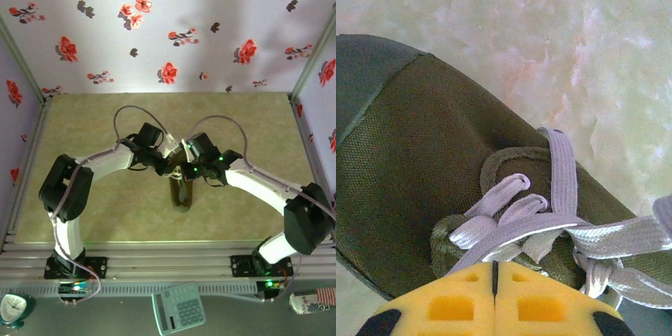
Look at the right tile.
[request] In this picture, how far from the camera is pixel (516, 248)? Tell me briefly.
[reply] Depth: 10.2 centimeters.
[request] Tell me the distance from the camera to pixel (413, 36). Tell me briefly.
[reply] Maybe 17.8 centimeters.
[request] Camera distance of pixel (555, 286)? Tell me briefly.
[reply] Approximately 7.5 centimeters.
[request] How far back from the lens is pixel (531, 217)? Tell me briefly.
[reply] Somewhere near 10.4 centimeters.
